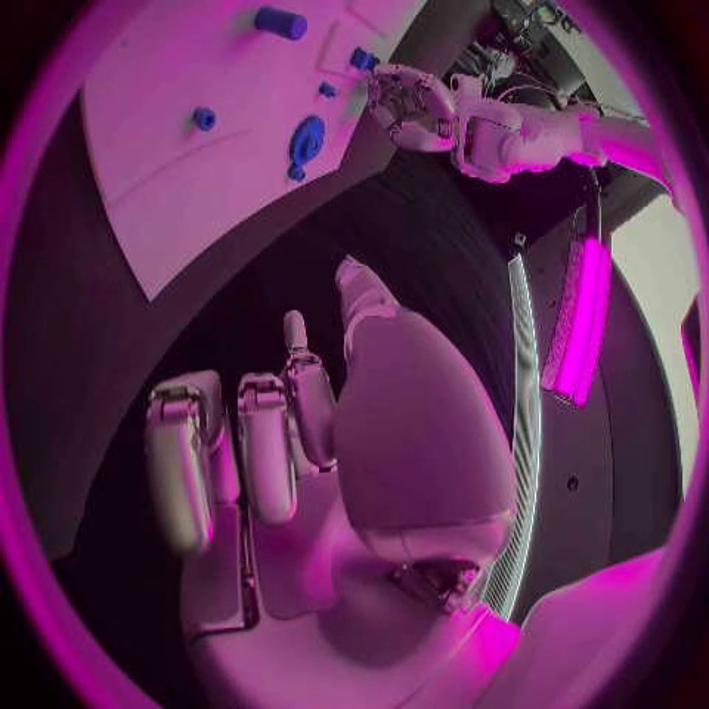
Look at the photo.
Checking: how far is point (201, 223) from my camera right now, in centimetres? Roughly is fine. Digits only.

16

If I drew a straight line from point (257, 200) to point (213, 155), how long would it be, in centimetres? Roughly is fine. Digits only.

11

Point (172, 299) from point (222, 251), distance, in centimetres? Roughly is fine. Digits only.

9

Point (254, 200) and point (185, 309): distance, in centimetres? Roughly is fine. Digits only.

16

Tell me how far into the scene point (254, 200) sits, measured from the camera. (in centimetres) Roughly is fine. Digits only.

22

